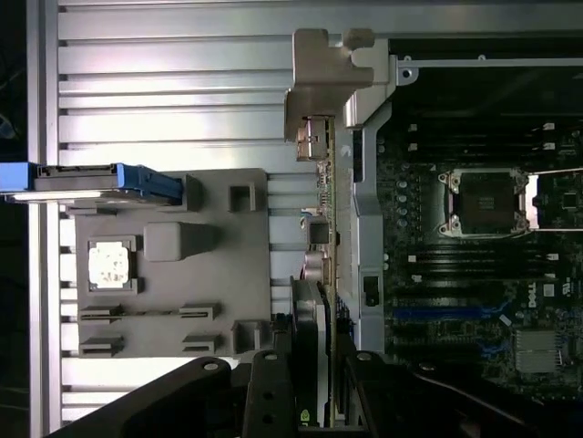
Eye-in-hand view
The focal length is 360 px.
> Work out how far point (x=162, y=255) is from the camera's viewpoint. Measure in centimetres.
That's 26.2cm.
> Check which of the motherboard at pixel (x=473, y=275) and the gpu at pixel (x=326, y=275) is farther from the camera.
The motherboard, it's more distant.
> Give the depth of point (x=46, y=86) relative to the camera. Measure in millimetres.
Estimated at 414mm.
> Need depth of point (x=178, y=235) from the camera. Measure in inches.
10.3in.
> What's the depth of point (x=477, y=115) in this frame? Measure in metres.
Close to 0.381m.
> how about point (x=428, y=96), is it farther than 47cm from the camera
No
